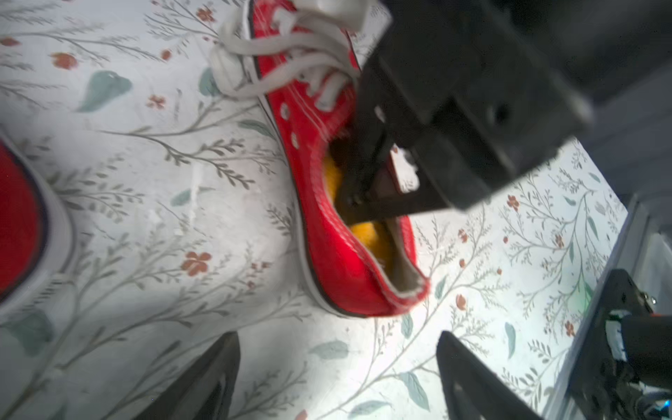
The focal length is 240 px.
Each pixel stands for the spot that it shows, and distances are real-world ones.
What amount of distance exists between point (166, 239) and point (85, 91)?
0.097 meters

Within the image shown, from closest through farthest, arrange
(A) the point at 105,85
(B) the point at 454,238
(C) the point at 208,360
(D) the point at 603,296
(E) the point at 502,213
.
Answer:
1. (C) the point at 208,360
2. (A) the point at 105,85
3. (B) the point at 454,238
4. (E) the point at 502,213
5. (D) the point at 603,296

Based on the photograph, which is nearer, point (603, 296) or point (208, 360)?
point (208, 360)

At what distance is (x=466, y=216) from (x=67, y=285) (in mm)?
282

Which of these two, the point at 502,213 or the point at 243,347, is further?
the point at 502,213

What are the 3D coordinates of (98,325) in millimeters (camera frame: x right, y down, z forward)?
(-112, 51, 111)

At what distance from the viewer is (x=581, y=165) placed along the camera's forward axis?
363 mm

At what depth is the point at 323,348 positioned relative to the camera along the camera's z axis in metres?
0.146

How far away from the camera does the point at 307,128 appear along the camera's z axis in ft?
0.413

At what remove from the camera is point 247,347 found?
0.430 feet

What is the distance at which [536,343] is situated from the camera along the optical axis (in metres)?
0.216

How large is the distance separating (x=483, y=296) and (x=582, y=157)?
343mm

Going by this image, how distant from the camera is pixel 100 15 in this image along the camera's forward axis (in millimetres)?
155

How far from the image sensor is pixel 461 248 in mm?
216

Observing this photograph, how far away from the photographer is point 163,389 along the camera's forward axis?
11.3cm

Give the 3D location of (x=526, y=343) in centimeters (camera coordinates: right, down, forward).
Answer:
(17.3, 11.2, 21.1)

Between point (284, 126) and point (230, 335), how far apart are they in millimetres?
107

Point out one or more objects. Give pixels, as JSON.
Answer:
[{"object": "yellow insole", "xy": [367, 232]}]
